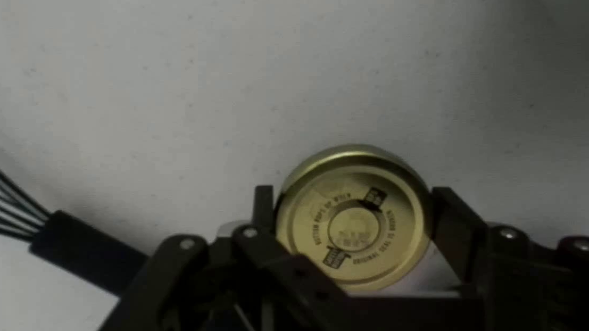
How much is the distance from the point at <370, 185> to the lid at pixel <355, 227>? 0.8 in
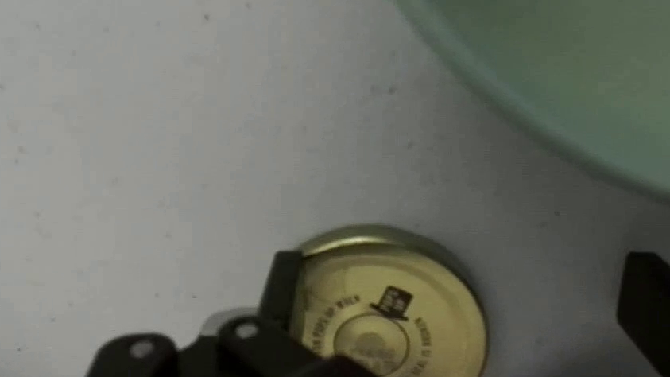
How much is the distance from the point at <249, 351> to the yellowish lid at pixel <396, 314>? 2.4 in
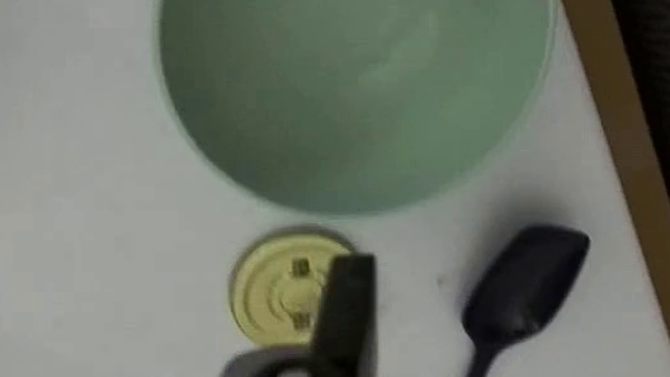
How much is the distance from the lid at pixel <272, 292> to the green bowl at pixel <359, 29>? 5.3 in
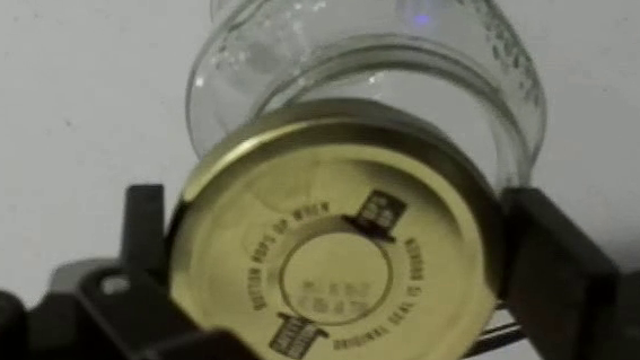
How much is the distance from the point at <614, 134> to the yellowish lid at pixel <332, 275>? 8.9 in
